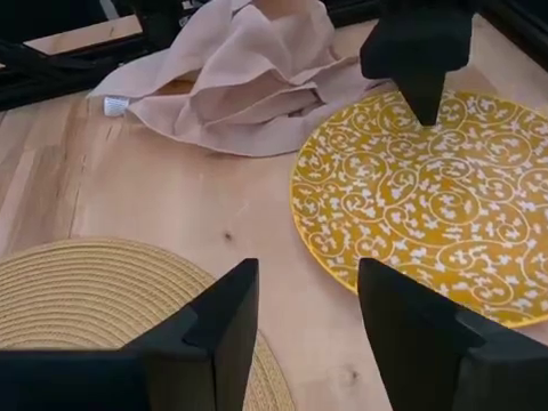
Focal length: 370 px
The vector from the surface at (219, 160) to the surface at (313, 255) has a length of 15 cm.
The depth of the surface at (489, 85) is 35 cm.
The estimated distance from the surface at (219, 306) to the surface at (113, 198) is 30 cm.
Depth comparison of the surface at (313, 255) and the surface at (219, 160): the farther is the surface at (219, 160).
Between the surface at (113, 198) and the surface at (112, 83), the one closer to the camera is the surface at (113, 198).
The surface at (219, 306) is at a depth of 7 cm.
